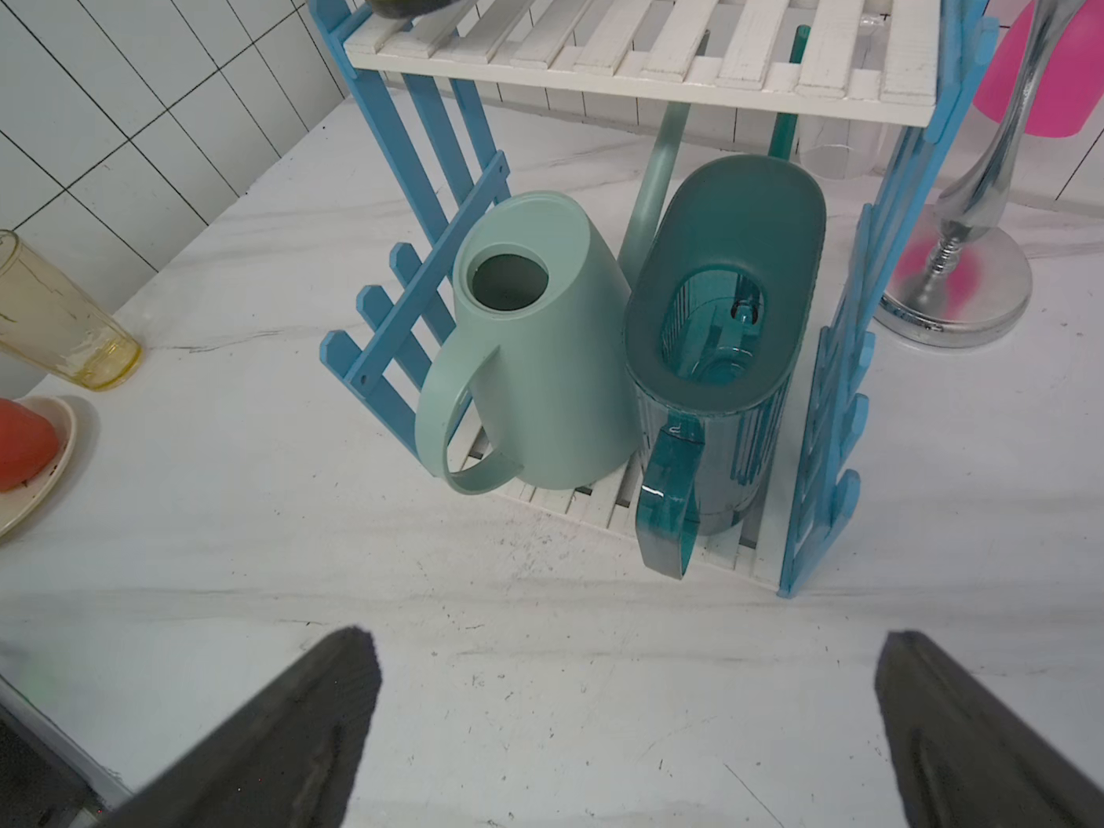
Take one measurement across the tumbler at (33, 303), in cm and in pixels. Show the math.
Actual size ≈ 8.3 cm
Edges: (9, 354), (52, 265)
Size in pixels = √((52 - 9)² + (354 - 265)²) = 99 px
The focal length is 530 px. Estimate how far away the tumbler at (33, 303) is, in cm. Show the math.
Depth = focal length · actual size / size in pixels = 530 · 8.3 / 99 = 44.4 cm
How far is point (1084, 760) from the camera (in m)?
0.305
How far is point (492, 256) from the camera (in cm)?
31.6
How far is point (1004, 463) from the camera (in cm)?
40.1
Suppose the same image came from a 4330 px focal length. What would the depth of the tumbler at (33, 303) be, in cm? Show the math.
Depth = focal length · actual size / size in pixels = 4330 · 8.3 / 99 = 363.0 cm
